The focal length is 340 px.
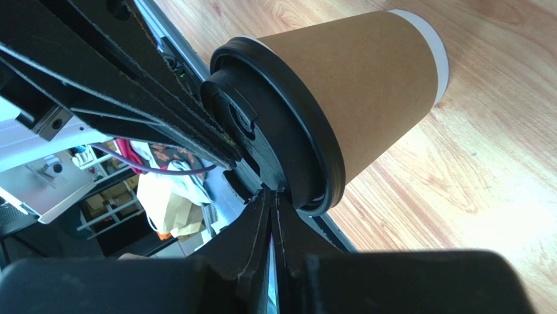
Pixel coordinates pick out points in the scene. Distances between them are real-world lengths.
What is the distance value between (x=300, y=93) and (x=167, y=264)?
92 mm

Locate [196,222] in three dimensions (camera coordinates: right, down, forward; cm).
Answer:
(-36.3, 29.0, 149.8)

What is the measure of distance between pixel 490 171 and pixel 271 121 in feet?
0.424

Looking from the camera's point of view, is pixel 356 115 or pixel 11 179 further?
pixel 11 179

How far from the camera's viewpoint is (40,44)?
11.4cm

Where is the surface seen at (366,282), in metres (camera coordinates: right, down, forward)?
(0.008, 0.012, 0.033)

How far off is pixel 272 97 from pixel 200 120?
0.139 feet

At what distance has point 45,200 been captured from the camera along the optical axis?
0.878 metres

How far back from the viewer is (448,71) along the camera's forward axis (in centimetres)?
17.1

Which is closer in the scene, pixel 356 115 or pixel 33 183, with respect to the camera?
pixel 356 115

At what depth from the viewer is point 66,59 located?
0.120 metres

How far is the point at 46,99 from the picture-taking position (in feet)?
0.551

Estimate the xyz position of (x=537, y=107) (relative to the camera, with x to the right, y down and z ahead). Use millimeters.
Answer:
(111, -21, 145)

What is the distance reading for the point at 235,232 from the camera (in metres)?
0.094

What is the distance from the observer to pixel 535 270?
0.601 ft

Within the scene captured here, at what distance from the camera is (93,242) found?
4451mm

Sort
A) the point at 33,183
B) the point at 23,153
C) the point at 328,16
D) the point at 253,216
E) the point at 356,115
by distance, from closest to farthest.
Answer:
the point at 253,216 < the point at 356,115 < the point at 328,16 < the point at 23,153 < the point at 33,183

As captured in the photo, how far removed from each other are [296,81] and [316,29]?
0.134 ft

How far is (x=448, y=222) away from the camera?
0.222 meters

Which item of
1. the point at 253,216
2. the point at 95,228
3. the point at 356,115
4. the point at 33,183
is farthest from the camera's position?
the point at 95,228

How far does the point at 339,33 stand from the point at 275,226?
0.087 meters

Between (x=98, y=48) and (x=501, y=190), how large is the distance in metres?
0.202

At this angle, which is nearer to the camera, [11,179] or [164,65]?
[164,65]
